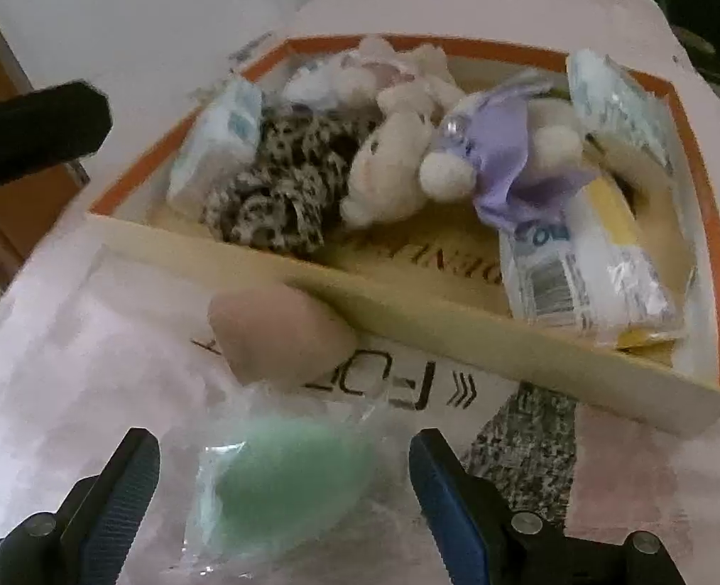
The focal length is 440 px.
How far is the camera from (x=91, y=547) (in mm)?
59

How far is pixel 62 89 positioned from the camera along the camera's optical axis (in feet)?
0.24

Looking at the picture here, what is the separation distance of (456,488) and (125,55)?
0.41m

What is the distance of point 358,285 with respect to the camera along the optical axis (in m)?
0.14

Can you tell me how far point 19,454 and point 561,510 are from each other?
0.22m

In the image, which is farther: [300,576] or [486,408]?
[486,408]

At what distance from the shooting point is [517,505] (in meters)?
0.12

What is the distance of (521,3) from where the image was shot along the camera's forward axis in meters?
0.42

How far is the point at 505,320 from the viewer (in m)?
0.12

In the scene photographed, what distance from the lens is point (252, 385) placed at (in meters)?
0.14

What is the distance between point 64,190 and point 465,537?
343 millimetres

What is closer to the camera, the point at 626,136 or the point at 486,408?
the point at 486,408

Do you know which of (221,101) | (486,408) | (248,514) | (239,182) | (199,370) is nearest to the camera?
(248,514)

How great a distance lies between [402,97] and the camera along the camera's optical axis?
184mm

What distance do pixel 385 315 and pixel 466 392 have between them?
0.128ft

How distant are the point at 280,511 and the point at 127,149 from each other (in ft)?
1.07

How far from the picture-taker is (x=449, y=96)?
0.21 meters

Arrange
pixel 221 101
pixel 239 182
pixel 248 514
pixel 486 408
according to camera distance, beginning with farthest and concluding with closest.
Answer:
pixel 221 101, pixel 239 182, pixel 486 408, pixel 248 514

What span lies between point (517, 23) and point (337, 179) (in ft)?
1.16

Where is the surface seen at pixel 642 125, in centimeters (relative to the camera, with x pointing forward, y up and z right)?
(17.0, 8.2, 14.1)

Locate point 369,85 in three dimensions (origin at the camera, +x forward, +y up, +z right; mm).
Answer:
(192, 98, 7)

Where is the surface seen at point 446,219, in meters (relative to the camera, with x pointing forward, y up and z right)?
(0.194, 0.033, 0.040)

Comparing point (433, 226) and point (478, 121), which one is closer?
point (478, 121)
